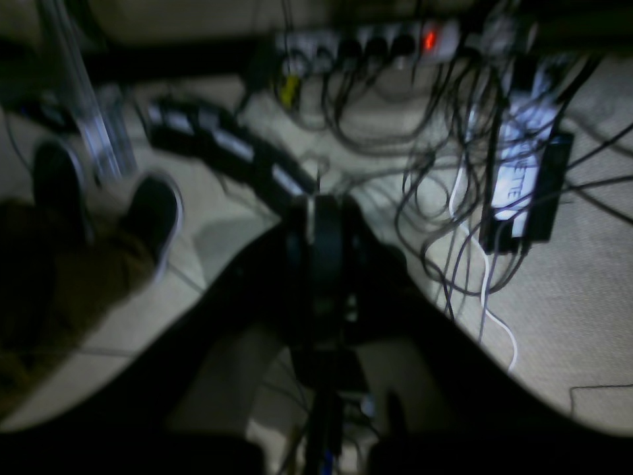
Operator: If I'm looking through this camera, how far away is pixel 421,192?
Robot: The camera is 0.70 meters from pixel 421,192.
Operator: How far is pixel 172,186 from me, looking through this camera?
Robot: 0.80 meters, roughly.
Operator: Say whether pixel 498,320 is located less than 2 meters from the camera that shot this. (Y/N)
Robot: Y.
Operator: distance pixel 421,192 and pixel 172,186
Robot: Close to 0.53 meters.
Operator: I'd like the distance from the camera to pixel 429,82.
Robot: 0.62 meters, roughly.
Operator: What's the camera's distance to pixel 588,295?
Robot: Somewhere near 0.74 meters.
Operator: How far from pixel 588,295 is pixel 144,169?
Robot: They're about 1.01 meters apart.
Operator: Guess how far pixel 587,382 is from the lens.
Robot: That's 0.82 meters.
